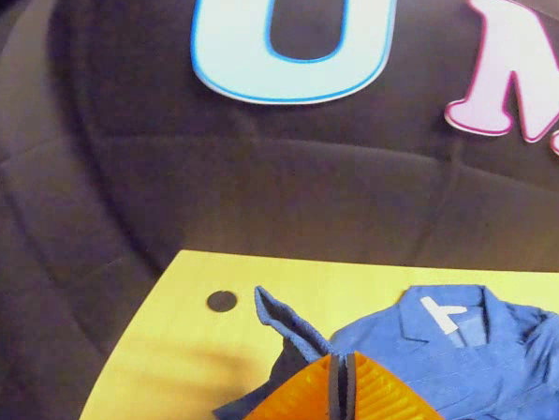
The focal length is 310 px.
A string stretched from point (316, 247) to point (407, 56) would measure 40 centimetres.
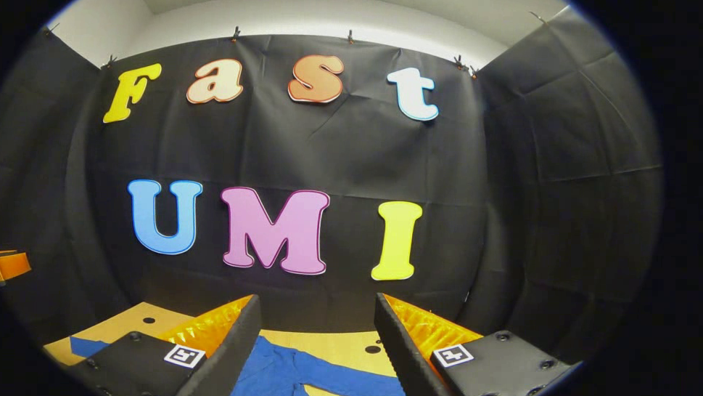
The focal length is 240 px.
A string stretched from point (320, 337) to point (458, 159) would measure 96 centimetres.
